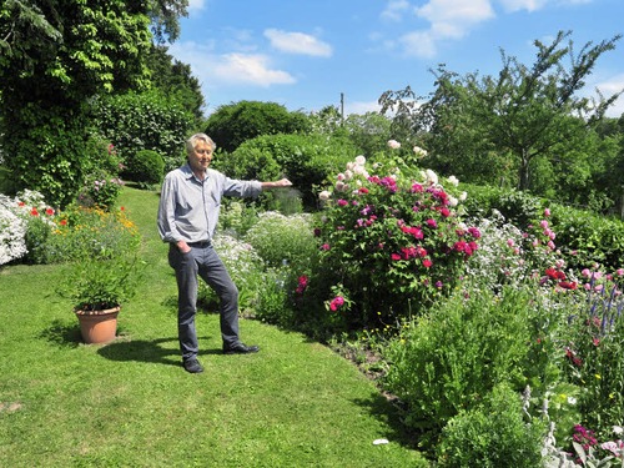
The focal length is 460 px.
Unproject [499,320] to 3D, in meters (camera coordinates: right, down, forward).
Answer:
(1.33, 0.61, 3.23)

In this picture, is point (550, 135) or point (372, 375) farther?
point (550, 135)

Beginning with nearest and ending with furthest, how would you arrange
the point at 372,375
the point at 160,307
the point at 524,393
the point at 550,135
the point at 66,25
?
the point at 524,393, the point at 372,375, the point at 160,307, the point at 66,25, the point at 550,135

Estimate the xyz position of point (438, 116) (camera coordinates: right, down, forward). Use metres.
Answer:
(4.89, -4.52, 17.67)

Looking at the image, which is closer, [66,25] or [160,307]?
[160,307]

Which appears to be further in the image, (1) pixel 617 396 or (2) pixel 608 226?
(2) pixel 608 226

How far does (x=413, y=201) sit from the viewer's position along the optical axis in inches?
196

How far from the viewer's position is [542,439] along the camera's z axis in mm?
2403

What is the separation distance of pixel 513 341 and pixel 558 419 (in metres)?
0.53

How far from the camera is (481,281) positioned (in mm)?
5033

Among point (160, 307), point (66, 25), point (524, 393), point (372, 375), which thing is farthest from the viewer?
point (66, 25)

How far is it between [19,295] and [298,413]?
4.62m

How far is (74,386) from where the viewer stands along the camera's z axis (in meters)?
3.93

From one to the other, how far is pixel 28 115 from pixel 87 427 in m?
7.51

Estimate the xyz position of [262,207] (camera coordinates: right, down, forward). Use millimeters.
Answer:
(-1113, -598, 10625)

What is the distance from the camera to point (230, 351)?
15.0 ft

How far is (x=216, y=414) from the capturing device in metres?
3.51

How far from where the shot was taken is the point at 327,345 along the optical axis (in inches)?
193

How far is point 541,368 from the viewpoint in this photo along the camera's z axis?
3.00m

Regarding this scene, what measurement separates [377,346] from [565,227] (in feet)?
13.0

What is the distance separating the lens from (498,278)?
18.7 ft

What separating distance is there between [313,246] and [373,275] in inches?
65.5

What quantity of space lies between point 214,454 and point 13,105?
8589 mm
